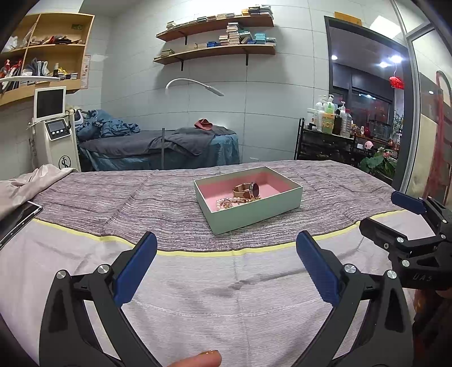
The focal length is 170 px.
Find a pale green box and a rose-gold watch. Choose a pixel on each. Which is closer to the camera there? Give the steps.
Pale green box: at (245, 214), depth ~ 30.4 cm
Rose-gold watch: at (250, 187), depth ~ 39.0 cm
Compare the depths: 30.4 < 39.0
Answer: pale green box
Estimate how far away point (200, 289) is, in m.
0.184
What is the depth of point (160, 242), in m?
0.273
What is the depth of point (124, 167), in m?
1.169
